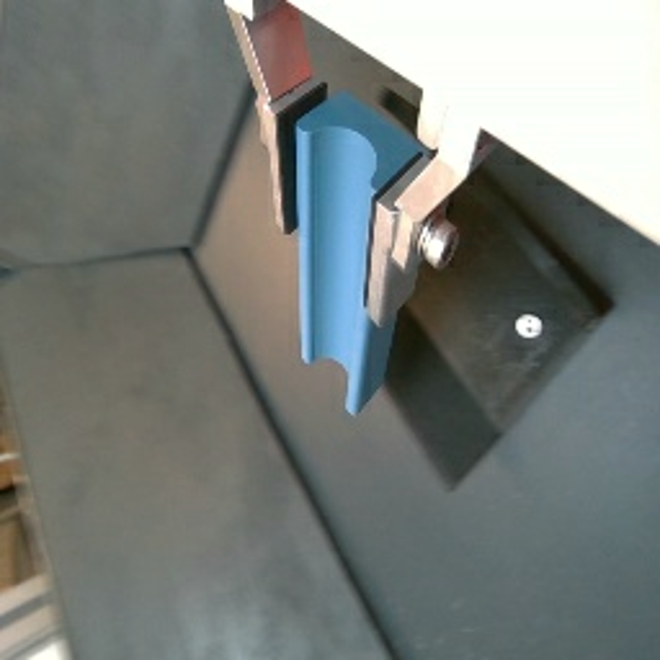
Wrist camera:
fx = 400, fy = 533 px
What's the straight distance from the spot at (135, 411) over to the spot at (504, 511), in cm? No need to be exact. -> Best guess: 31 cm.
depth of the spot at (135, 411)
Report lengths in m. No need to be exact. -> The depth is 0.37 m.
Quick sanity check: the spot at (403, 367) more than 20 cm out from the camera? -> yes
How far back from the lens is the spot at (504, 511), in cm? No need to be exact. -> Roughly 24 cm from the viewpoint.
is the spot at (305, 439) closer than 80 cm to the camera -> yes
